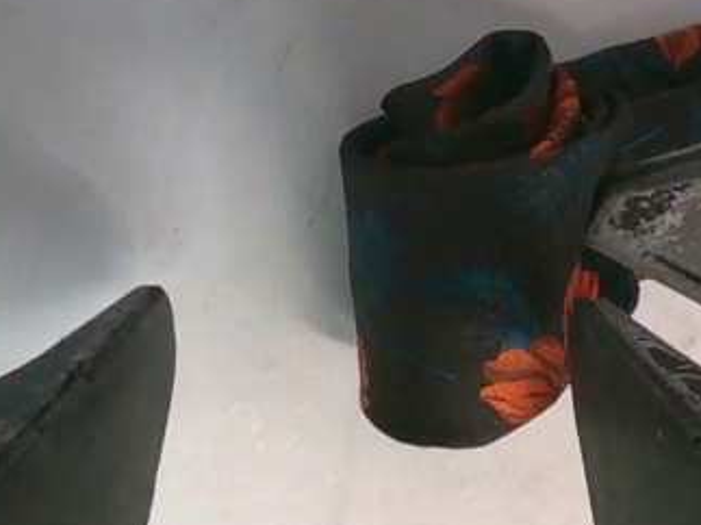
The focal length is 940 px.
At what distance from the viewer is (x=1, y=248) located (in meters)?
0.148

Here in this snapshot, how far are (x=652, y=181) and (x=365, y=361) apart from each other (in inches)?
2.37

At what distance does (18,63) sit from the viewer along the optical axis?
140 millimetres

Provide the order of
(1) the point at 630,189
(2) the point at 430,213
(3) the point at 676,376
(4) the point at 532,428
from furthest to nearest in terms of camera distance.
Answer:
(4) the point at 532,428
(1) the point at 630,189
(2) the point at 430,213
(3) the point at 676,376

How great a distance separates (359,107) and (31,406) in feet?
0.307

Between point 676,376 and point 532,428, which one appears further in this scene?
point 532,428

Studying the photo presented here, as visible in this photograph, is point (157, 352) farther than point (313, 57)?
No

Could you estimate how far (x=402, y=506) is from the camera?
21.4cm

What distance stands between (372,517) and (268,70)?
10.3cm

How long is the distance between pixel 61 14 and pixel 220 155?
36 mm

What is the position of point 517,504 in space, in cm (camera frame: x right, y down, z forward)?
(4.2, 6.0, 23.6)

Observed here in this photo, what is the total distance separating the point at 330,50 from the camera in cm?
16.7

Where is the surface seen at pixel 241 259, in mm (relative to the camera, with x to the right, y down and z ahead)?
(-20, -1, 171)

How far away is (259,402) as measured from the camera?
18.3 centimetres

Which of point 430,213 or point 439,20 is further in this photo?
point 439,20

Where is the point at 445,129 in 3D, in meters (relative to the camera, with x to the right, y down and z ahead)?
(0.015, -0.021, 0.144)

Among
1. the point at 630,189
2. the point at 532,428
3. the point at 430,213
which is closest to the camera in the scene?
the point at 430,213

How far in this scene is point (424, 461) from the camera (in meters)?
0.213

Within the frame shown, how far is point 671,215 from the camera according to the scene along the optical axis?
16.2 centimetres

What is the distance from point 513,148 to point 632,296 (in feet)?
0.156

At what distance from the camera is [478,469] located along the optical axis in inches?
8.81

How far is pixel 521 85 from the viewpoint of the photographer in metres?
0.151

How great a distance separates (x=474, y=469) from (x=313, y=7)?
117 mm
